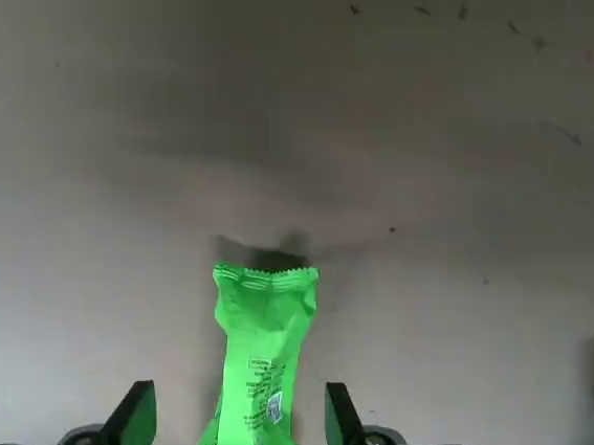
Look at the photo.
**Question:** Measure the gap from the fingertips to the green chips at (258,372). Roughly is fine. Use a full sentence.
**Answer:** The straight-line distance between the gripper tips and the green chips at (258,372) is 3 cm.

